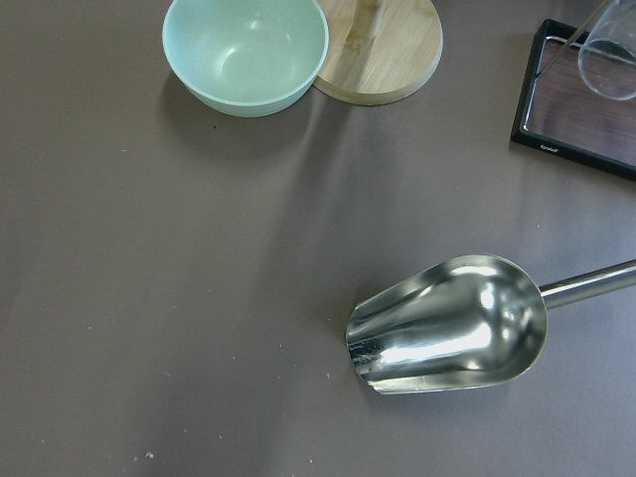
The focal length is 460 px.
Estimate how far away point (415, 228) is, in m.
0.40
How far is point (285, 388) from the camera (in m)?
0.36
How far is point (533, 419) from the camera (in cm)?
36.4
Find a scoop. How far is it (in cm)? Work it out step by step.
Pixel: (462, 325)
Opposite edges: (487, 256), (498, 382)
Apparent size = sqrt((498 - 487)**2 + (382 - 256)**2) = 126 px
Actual size ~ 9.5 cm
Depth = focal length * actual size / apparent size = 460 * 9.5 / 126 = 34.7 cm
